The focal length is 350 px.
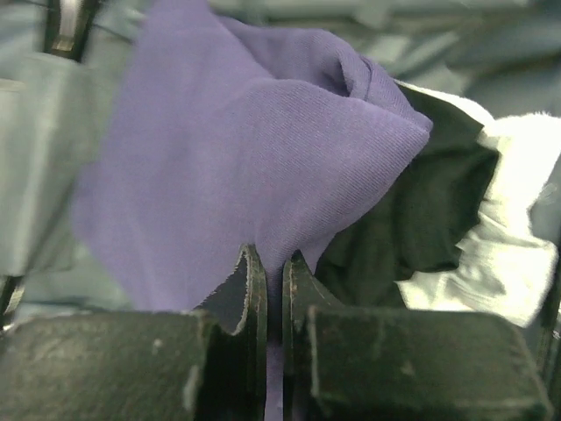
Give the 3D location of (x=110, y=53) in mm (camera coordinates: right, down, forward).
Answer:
(-173, -162, 346)

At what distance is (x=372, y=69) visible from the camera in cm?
14.2

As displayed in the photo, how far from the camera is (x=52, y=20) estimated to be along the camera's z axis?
31.7cm

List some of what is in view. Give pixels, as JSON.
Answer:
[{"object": "purple garment", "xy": [237, 149]}]

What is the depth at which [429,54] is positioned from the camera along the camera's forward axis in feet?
0.897

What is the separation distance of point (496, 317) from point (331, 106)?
105 millimetres

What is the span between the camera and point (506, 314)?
0.182 meters

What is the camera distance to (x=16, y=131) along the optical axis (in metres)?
0.319

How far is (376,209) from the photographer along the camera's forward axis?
0.195 metres

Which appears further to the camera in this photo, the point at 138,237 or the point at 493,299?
the point at 138,237

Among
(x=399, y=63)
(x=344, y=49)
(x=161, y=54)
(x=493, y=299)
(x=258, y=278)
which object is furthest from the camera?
(x=399, y=63)

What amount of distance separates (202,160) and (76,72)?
22.0 centimetres

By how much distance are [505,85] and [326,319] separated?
0.281 m

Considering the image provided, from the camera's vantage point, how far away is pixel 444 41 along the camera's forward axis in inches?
10.39

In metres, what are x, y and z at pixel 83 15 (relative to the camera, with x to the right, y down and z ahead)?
(-0.185, -0.184, 0.318)

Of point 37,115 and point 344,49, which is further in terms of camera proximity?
point 37,115

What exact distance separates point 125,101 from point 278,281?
0.720 feet

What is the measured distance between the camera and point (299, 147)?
130mm
